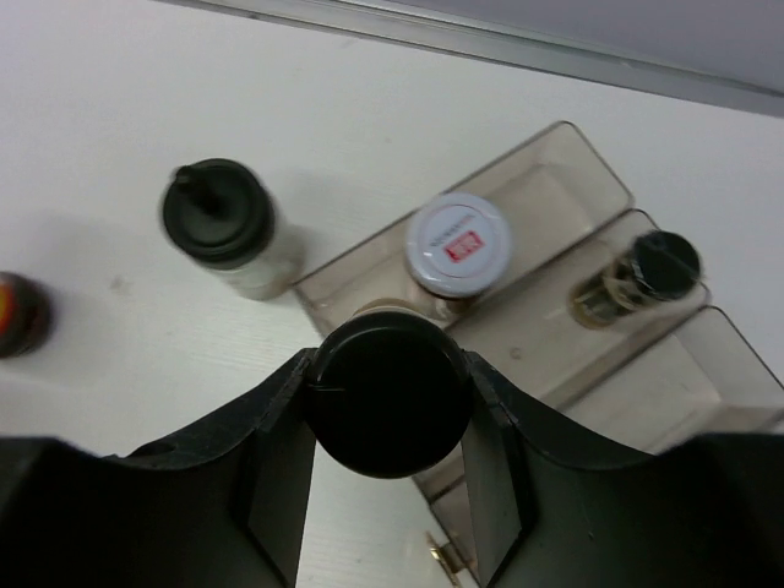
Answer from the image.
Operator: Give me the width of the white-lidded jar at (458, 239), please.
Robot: 63 millimetres.
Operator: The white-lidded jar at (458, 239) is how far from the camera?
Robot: 277 millimetres.
